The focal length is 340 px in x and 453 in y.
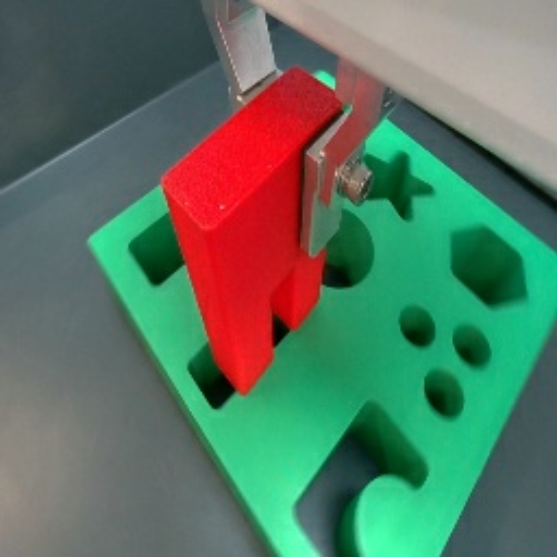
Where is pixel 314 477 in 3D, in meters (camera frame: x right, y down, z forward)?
(0.021, 0.073, 0.165)

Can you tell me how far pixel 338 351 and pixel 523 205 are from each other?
250 mm

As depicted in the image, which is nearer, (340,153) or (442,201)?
(340,153)

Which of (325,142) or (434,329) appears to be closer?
(325,142)

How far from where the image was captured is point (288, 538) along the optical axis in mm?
150

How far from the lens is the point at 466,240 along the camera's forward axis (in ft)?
0.796

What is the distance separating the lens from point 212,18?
11.5 cm

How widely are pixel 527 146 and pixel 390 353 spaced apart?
141 millimetres

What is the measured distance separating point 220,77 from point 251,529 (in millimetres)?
342

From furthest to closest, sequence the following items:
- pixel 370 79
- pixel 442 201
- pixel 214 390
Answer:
pixel 442 201 → pixel 214 390 → pixel 370 79

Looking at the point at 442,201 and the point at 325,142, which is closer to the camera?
the point at 325,142

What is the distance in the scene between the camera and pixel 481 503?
0.204 metres

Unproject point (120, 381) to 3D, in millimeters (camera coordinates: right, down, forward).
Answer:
(-102, 52, 227)

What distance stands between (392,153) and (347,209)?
6.3 cm

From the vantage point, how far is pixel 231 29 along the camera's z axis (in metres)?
0.117

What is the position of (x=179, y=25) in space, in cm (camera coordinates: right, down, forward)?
(-9.4, -19.2, 34.1)

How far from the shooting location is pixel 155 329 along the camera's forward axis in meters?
0.191

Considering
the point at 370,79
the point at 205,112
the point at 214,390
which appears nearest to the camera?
the point at 370,79

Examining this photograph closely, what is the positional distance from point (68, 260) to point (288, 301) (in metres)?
0.193

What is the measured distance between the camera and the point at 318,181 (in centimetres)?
11.5

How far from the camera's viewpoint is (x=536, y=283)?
0.708ft

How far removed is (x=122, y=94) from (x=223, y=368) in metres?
0.262

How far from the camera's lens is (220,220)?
0.102 meters
